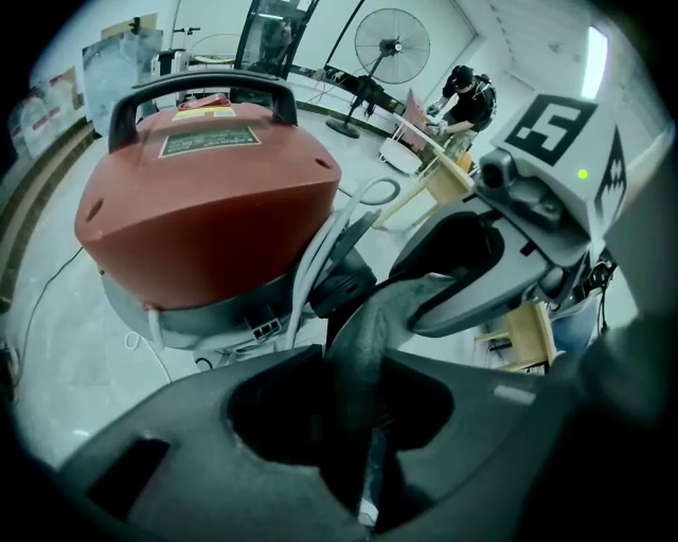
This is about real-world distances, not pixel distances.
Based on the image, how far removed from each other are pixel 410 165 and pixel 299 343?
1.810 metres

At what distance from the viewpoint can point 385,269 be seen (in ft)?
2.394

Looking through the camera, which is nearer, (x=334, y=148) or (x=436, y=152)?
(x=436, y=152)

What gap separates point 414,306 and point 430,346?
0.715 meters

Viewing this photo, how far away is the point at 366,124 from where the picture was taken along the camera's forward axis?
1929 mm

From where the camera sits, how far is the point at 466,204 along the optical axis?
11.1 cm

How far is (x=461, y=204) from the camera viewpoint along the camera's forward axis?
11.5 cm

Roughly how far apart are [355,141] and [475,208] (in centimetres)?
189.9

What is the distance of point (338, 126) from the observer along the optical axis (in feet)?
4.785

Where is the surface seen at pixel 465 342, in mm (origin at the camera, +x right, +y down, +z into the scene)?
(741, 445, 741)

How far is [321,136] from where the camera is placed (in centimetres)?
120.8

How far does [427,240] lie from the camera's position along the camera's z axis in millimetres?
130

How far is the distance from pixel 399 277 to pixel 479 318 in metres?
0.069

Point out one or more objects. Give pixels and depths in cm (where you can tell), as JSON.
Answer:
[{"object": "standing fan", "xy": [392, 43]}, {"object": "red vacuum cleaner", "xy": [201, 211]}, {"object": "bench", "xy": [433, 188], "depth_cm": 52.3}, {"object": "dark grey dust bag", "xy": [364, 328]}]

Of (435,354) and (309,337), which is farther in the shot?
(435,354)

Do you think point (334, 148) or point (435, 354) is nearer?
point (435, 354)

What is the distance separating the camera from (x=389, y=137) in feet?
7.222

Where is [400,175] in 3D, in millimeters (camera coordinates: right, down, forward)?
(635, -942, 1449)
